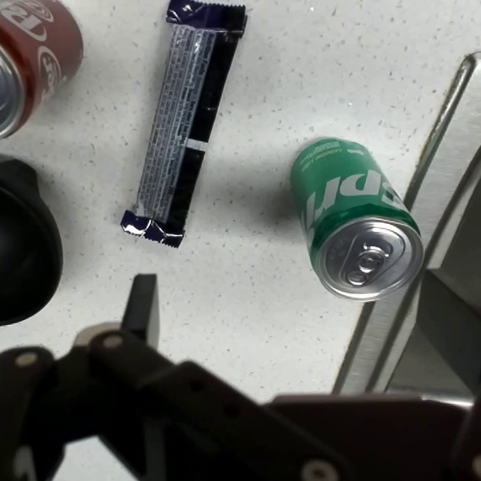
What's the grasp width for the Sprite can at column 347, row 201? (Unit: cm) Digits only. 5.1
So how far away from us is the Sprite can at column 347, row 201 in this picture? (Unit: cm) Digits only. 24.7
